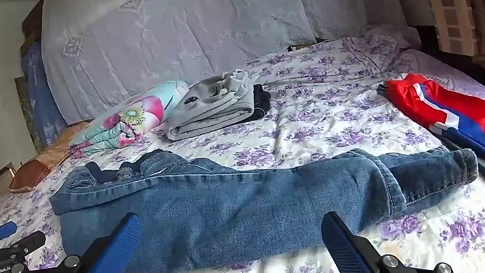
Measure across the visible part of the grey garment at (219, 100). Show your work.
Actual size ≈ 23.3 cm
Opposite edges: (170, 117), (253, 90)
Size in pixels = √((253 − 170)² + (117 − 90)²) = 87 px
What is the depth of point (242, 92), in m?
0.55
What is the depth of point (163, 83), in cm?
93.5
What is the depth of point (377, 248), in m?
0.15
